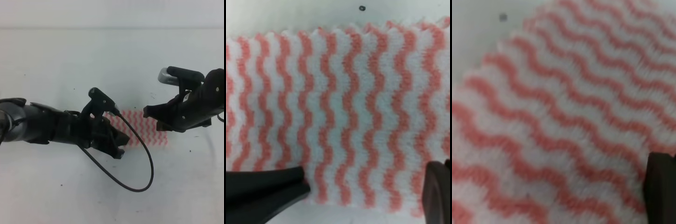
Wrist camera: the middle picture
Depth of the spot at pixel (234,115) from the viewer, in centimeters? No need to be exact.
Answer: It's about 19 cm away.
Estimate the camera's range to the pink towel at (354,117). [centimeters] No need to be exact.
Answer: Roughly 17 cm.
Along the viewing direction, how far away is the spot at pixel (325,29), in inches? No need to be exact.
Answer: I'd say 7 in.
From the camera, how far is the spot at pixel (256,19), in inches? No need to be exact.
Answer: 8 in.
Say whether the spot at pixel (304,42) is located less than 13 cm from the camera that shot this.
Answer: no
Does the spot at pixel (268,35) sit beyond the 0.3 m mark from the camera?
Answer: no
